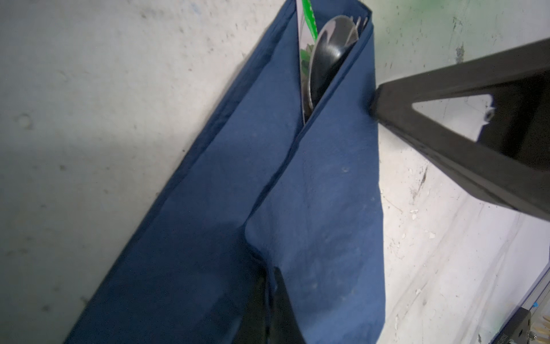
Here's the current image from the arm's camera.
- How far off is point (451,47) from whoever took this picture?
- ~16.7 centimetres
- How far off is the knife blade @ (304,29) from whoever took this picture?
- ~9.7 centimetres
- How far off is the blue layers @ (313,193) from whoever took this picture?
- ~10.3 centimetres
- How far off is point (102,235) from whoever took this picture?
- ~7.1 centimetres
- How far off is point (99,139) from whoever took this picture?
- ~6.9 centimetres
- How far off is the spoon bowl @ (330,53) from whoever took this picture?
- ~9.8 centimetres
